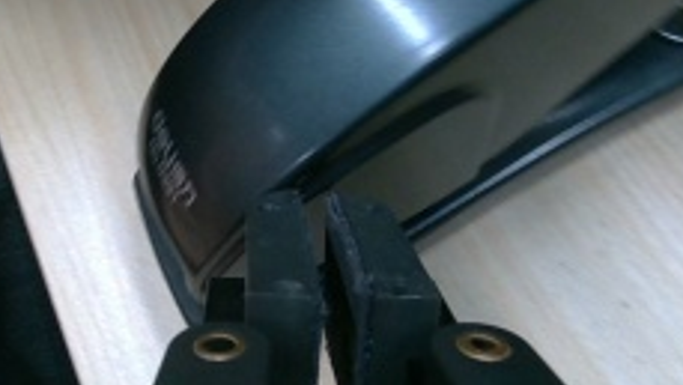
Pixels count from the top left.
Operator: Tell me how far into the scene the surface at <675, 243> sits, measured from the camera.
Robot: Somewhere near 155 millimeters.
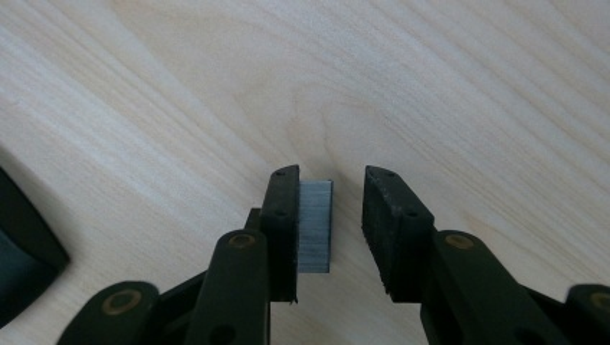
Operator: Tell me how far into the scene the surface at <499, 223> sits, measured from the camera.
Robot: Somewhere near 125 millimeters.
